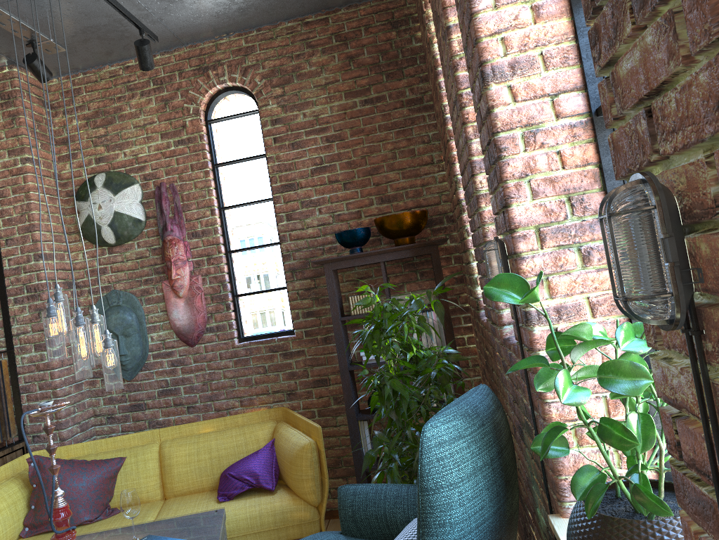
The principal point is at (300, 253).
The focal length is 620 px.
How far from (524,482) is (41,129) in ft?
12.4

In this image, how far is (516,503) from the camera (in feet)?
6.65

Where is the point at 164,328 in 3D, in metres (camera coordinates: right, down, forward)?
(-0.94, 0.51, 4.30)

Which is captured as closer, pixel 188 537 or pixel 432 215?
pixel 188 537

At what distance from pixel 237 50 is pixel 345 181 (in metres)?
1.18

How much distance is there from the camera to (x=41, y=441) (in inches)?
160

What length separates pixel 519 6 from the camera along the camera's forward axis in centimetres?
166

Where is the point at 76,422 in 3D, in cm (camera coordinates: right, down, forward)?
(-151, 114, 417)

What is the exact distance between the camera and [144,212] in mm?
4282

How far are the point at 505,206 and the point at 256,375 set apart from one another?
2789 mm

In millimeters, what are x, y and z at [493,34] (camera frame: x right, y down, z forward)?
(517, -589, 1659)

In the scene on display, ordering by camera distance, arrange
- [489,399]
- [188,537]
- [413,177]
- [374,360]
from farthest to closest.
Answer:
[413,177]
[374,360]
[188,537]
[489,399]

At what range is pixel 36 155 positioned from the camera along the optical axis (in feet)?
13.9

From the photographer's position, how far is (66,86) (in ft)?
14.7

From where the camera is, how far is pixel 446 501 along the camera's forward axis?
167 centimetres

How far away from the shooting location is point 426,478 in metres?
1.69

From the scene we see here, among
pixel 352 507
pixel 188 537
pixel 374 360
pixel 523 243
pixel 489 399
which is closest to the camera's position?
pixel 523 243

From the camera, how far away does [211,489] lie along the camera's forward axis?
3.83 metres

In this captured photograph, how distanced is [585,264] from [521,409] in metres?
0.69

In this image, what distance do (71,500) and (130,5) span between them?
9.44 ft

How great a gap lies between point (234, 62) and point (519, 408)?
3.06m

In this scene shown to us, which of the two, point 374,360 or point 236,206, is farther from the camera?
point 236,206

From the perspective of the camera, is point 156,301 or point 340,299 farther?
point 156,301
